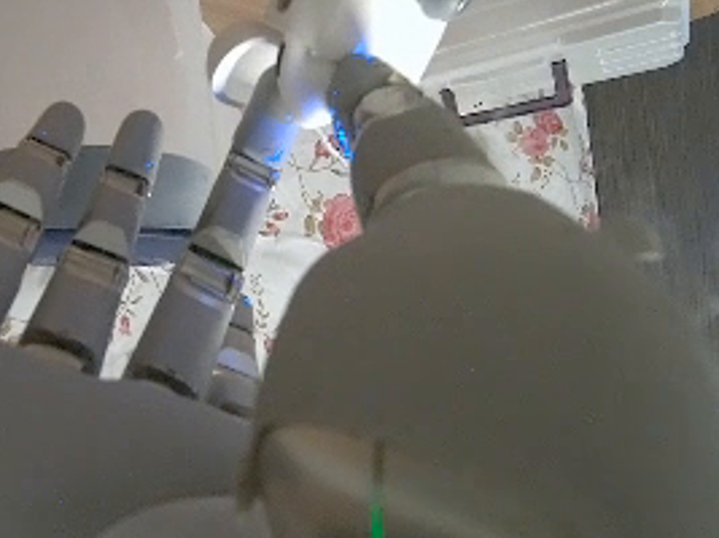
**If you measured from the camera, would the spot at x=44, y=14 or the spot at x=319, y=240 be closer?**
spot at x=44, y=14

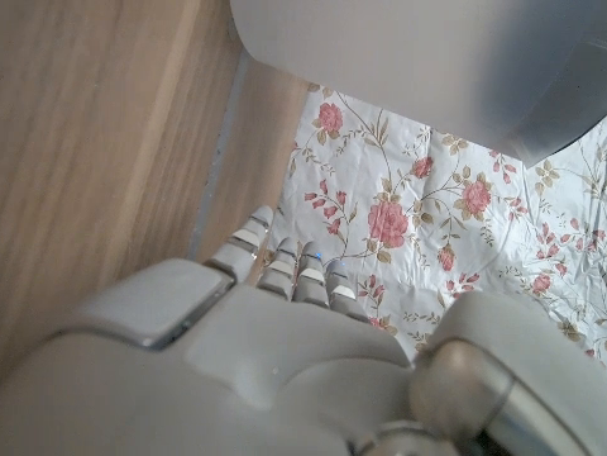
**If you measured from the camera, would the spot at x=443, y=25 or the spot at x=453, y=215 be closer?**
spot at x=443, y=25

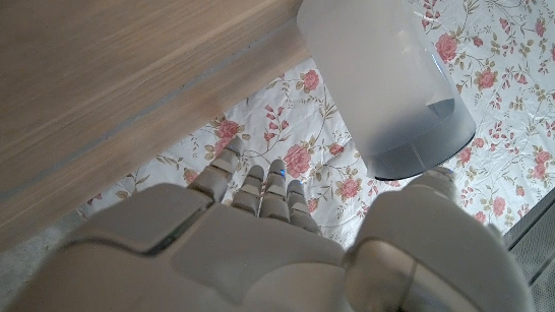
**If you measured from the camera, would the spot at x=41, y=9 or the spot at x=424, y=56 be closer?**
spot at x=41, y=9

